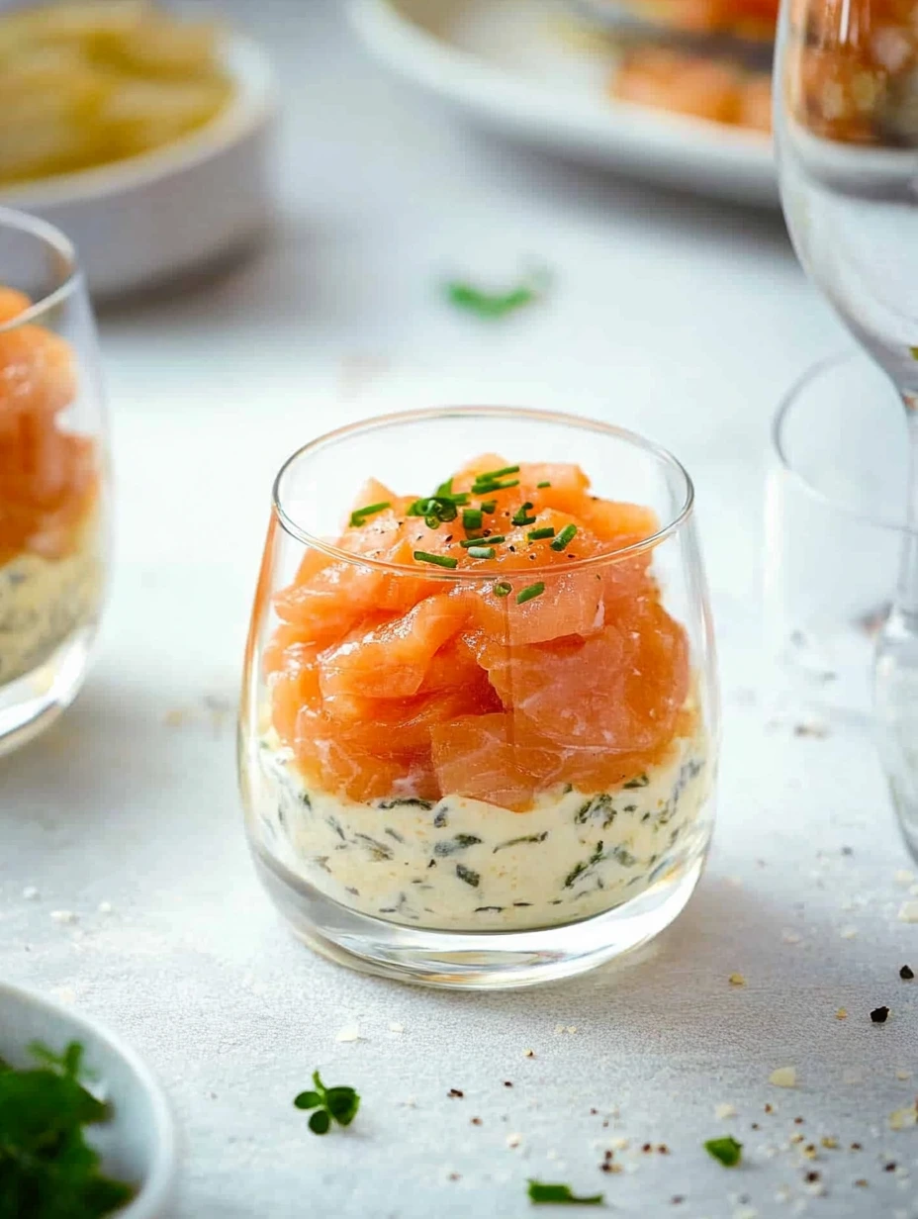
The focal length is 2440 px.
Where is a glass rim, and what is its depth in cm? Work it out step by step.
Position in the image: (481, 414)
Edge pixels: (272, 490), (692, 487)
Span in pixels = √((692 − 272)² + (490 − 487)²) = 420 px
True span ≈ 6.5 cm
Depth = focal length × true span / span in pixels = 2440 × 6.5 / 420 = 37.8 cm
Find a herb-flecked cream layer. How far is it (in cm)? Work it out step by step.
Position in the image: (491, 847)
Edge pixels: (278, 855), (706, 836)
Span in pixels = √((706 − 278)² + (855 − 836)²) = 428 px
True span ≈ 6.3 cm
Depth = focal length × true span / span in pixels = 2440 × 6.3 / 428 = 35.9 cm
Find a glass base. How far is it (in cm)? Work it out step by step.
Position in the image: (473, 946)
Edge pixels: (294, 931), (660, 931)
Span in pixels = 660 − 294 = 366 px
True span ≈ 5.5 cm
Depth = focal length × true span / span in pixels = 2440 × 5.5 / 366 = 36.7 cm
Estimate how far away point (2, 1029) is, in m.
0.34
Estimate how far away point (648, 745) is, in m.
0.35
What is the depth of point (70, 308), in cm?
42.1
